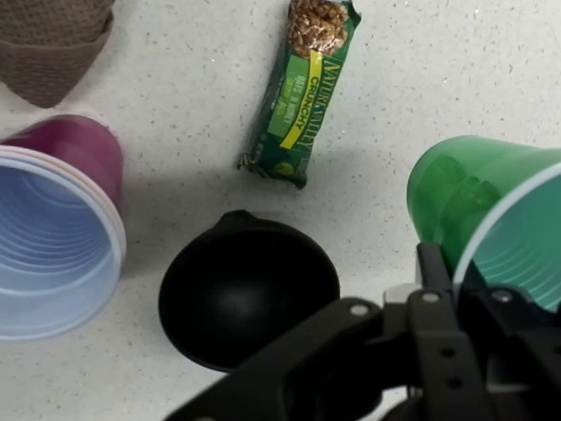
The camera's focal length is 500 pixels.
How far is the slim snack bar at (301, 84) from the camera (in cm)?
32.8
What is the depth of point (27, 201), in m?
0.270
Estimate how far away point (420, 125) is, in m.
0.382
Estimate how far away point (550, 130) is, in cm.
41.0
